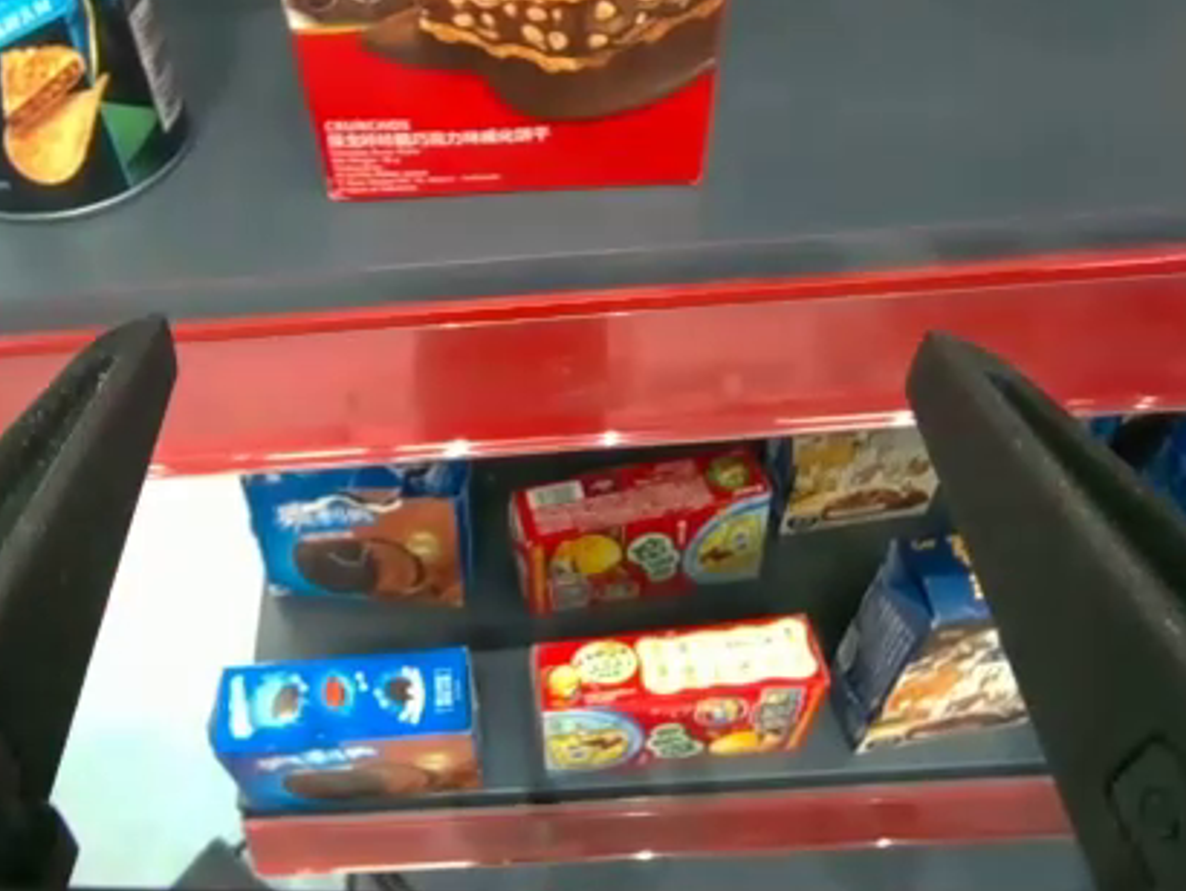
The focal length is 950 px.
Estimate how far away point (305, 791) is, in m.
0.47
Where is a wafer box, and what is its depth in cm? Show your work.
Location: (501, 4)
Edges: (293, 39), (718, 39)
Span in the image = 718 - 293 = 425 px
Real span: about 9.1 cm
Distance from the camera = focal length * real span / span in the image = 950 * 9.1 / 425 = 20.3 cm
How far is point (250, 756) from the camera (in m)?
0.44
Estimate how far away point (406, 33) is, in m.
0.20
